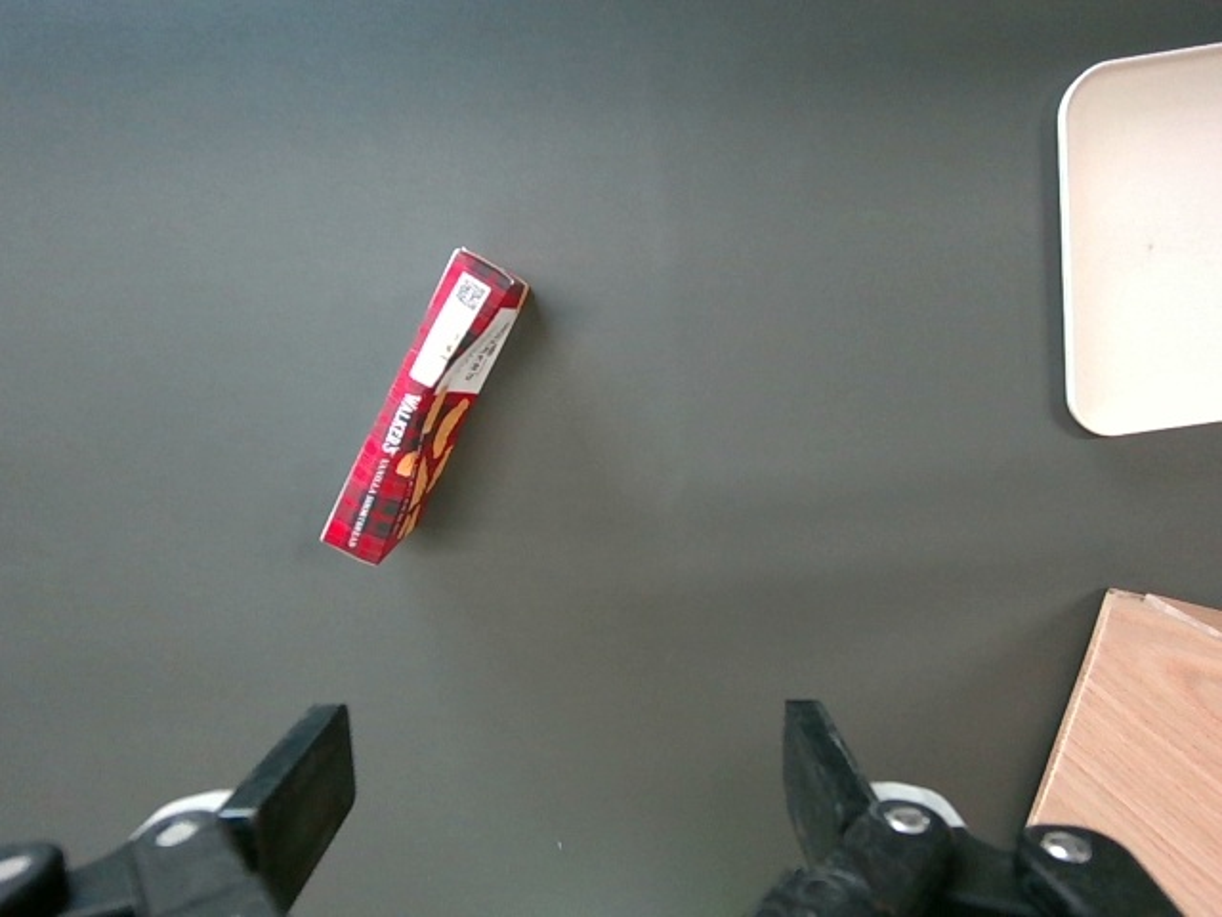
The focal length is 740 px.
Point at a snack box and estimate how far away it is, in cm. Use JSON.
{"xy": [421, 426], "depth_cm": 47.0}
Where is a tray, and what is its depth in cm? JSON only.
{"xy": [1138, 249], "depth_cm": 54.8}
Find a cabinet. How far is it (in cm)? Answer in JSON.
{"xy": [1138, 765], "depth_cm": 52.8}
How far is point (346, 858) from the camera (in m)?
0.633
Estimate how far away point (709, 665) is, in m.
0.606
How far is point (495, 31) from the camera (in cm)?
51.9
